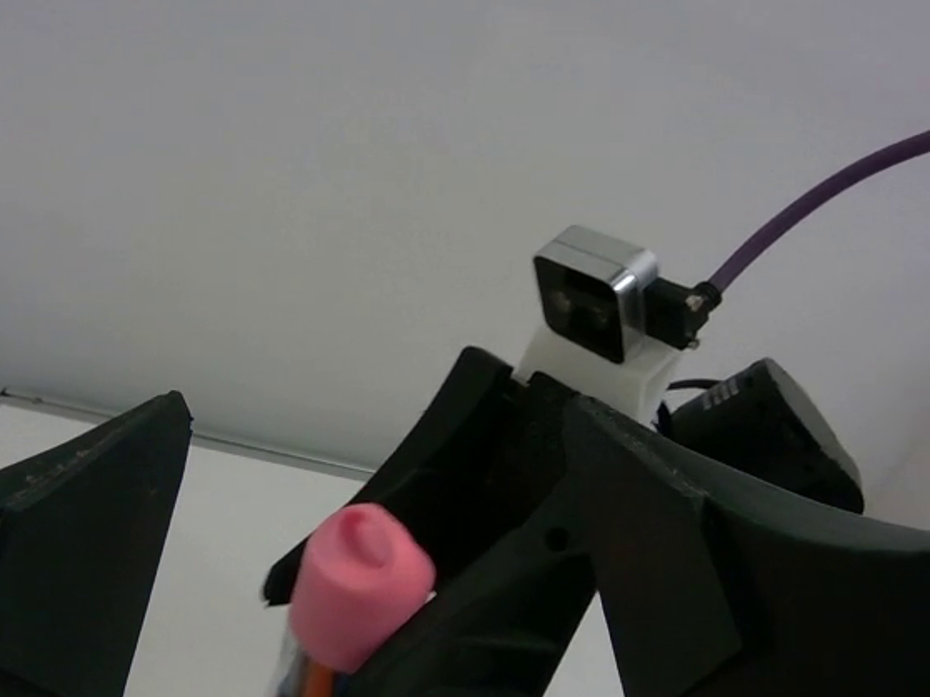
A gripper closing on the pink cap needs an opening of about 4 centimetres.
The pink cap is at a depth of 19 centimetres.
